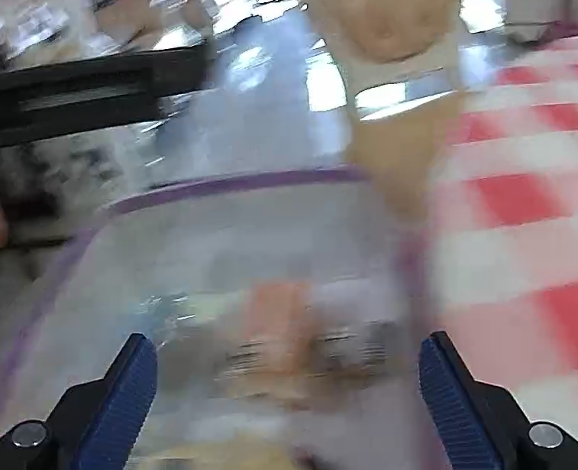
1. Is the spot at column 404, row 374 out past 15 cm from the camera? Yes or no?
Yes.
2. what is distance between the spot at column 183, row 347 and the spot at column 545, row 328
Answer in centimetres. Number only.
29.9
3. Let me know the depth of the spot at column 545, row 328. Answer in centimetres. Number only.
21.0
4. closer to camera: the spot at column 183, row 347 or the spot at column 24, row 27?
spot at column 183, row 347
